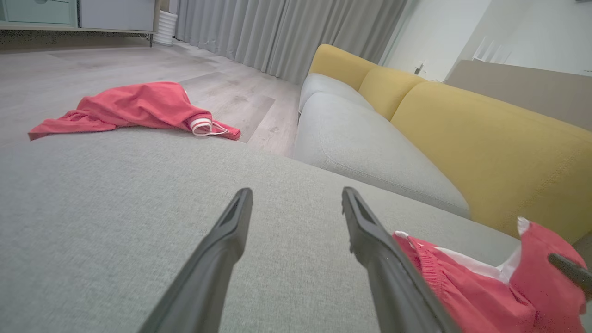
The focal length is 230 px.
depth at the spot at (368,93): 2.3 meters
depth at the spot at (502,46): 1.5 meters
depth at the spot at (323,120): 0.9 meters
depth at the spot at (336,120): 0.9 meters
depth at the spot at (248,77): 2.8 meters
